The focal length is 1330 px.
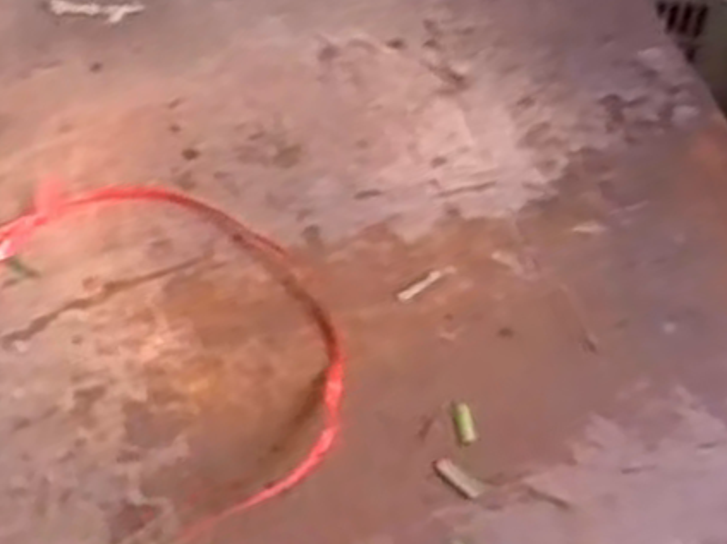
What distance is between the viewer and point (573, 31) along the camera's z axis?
67.1cm

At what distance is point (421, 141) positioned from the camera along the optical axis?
0.62 m

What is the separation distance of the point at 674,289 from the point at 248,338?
0.598 ft

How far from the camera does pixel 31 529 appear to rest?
494 mm

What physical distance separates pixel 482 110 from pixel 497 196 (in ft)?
0.20

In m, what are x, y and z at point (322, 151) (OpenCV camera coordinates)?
(-0.019, -0.056, 0.617)

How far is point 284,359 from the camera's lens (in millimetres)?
544

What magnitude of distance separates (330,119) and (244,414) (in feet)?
0.55

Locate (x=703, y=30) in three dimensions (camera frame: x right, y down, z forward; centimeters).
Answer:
(27.2, -19.4, 106.6)

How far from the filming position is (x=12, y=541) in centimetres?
49.1

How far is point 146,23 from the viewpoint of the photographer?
677 mm

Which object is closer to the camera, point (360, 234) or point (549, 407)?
point (549, 407)

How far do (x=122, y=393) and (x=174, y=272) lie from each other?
0.215 ft

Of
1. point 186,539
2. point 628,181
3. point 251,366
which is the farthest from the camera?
point 628,181

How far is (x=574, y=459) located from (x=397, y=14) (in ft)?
0.91

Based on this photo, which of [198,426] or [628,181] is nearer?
[198,426]

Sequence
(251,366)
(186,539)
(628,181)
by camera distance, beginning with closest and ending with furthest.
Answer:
(186,539) < (251,366) < (628,181)

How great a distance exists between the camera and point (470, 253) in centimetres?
57.8

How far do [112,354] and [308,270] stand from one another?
92 millimetres

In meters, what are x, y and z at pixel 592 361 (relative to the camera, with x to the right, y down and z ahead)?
(0.093, 0.036, 0.544)

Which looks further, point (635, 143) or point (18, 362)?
point (635, 143)

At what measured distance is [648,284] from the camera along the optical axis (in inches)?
22.55

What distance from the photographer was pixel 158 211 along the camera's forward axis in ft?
1.94
